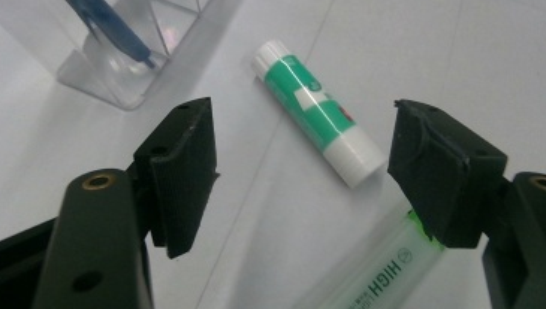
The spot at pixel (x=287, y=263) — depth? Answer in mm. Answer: I'd estimate 168 mm.
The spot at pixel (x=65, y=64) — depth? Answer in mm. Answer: I'd estimate 170 mm.
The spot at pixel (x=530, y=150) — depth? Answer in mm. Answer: I'd estimate 197 mm.
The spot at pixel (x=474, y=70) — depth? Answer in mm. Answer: I'd estimate 218 mm.
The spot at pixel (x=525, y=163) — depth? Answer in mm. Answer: I'd estimate 194 mm.
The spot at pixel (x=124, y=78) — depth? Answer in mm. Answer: I'd estimate 195 mm.
